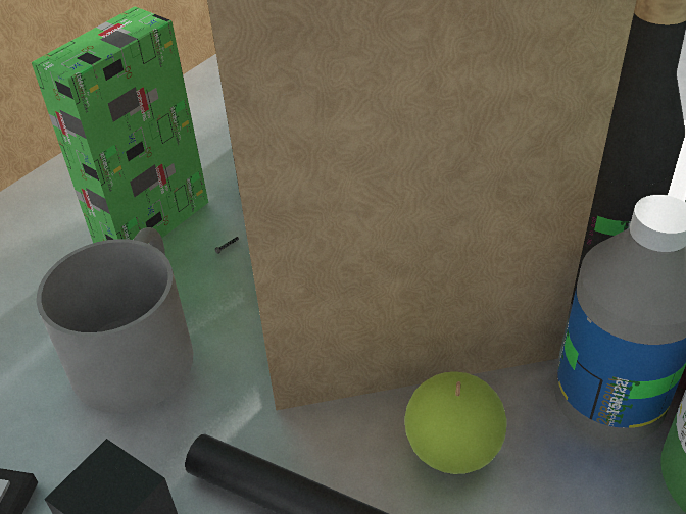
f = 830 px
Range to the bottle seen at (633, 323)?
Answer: 44.0 cm
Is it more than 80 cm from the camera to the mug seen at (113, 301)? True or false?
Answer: false
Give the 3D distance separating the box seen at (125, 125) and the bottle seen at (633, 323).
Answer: 36.0 cm
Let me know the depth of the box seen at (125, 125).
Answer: 58.1 cm
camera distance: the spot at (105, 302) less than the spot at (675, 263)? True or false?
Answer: false
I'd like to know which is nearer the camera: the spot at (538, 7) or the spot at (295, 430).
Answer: the spot at (538, 7)
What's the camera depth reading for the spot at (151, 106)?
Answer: 59.4 cm
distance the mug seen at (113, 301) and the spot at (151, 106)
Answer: 14.2 cm
